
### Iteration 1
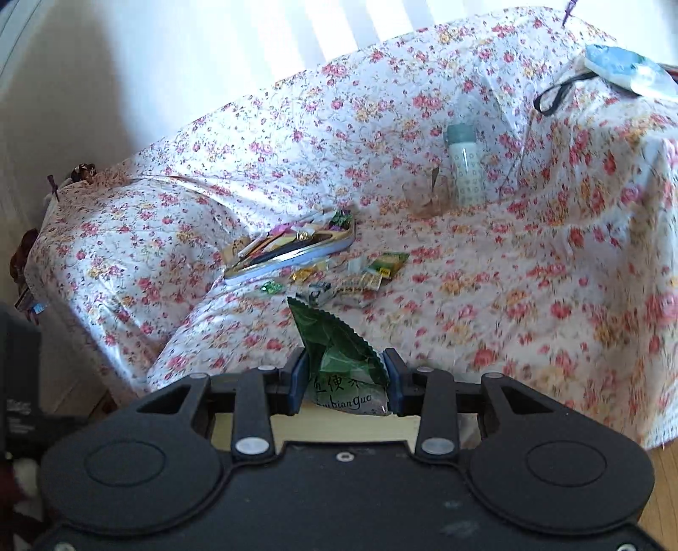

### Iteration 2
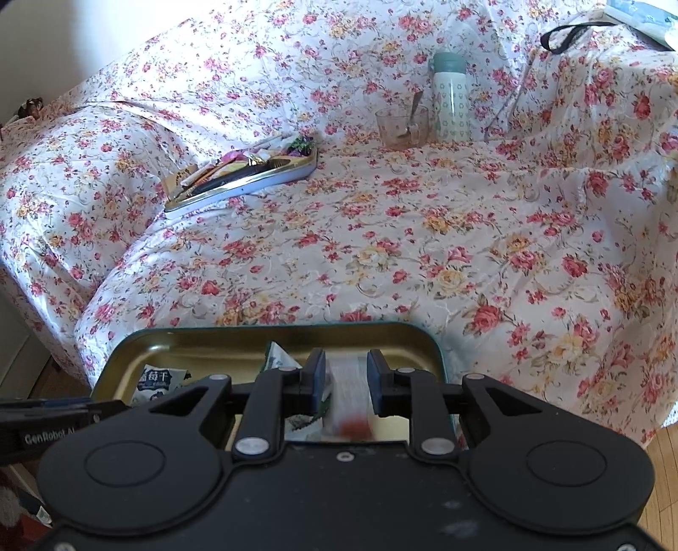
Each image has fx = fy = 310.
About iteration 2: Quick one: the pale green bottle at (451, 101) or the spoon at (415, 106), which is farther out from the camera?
the spoon

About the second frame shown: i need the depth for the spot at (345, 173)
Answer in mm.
approximately 484 mm

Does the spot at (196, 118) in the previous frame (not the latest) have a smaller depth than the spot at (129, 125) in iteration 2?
no

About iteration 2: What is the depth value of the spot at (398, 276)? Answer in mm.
approximately 283 mm

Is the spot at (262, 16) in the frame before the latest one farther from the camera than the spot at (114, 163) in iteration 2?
yes

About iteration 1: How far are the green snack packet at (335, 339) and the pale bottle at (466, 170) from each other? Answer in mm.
approximately 569 mm

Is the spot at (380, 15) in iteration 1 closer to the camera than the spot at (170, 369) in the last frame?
no

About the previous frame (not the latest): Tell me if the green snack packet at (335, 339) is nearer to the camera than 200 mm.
yes

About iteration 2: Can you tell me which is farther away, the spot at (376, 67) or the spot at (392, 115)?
the spot at (392, 115)

